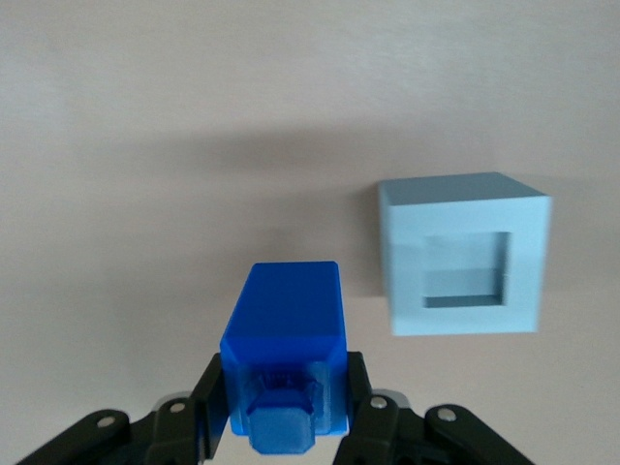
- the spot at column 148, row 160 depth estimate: 30.7 centimetres
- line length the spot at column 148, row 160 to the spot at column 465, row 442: 30.0 centimetres
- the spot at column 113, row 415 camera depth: 10.4 centimetres
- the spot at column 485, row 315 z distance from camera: 24.0 centimetres
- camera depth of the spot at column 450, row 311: 24.2 centimetres
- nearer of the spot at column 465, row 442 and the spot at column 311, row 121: The spot at column 465, row 442
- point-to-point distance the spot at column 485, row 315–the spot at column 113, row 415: 21.6 centimetres
